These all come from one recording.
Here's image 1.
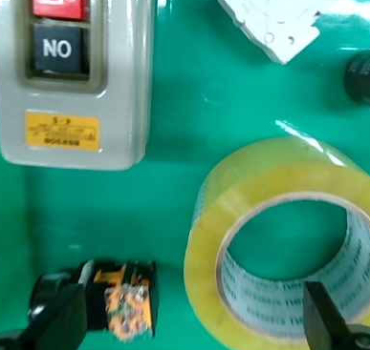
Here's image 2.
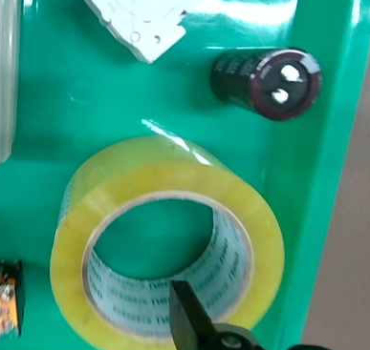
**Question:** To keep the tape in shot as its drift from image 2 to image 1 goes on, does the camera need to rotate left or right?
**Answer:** Right.

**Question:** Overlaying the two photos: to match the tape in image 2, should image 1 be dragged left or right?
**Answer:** Left.

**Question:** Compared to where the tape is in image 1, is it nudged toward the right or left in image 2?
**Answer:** Left.

